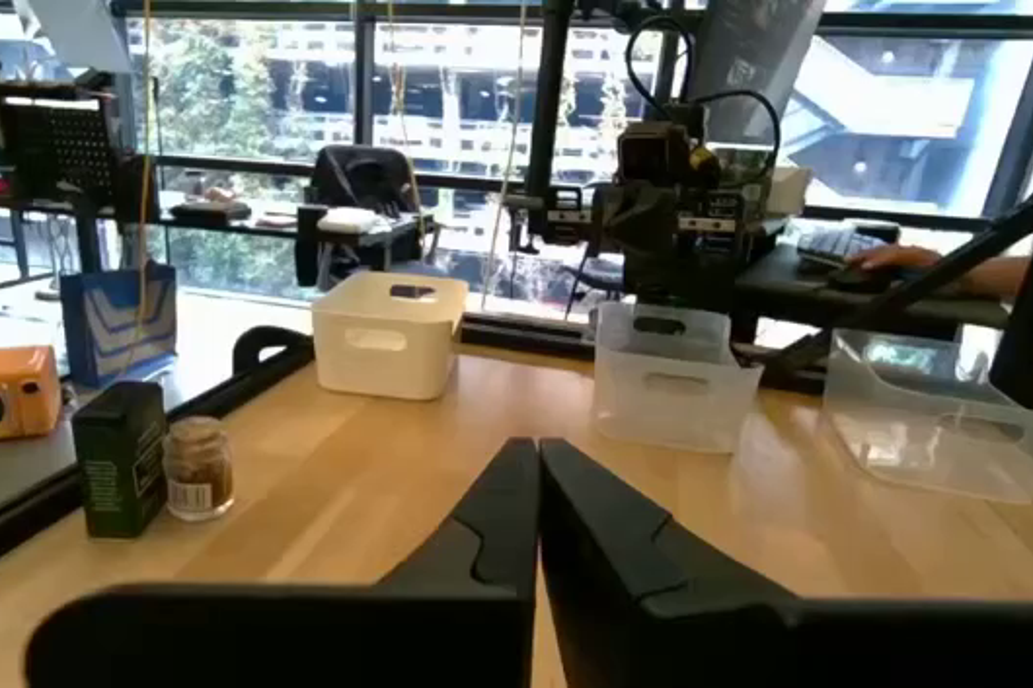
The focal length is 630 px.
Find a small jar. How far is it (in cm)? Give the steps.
Position in the image: (195, 441)
Endpoints: (194, 417), (201, 518)
Span in the image = √((201 - 194)² + (518 - 417)²) = 101 px
Real span ≈ 6.4 cm
Depth = focal length × real span / span in the image = 630 × 6.4 / 101 = 39.9 cm
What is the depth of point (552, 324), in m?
0.816
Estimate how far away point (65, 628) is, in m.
0.036
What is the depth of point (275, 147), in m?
3.399
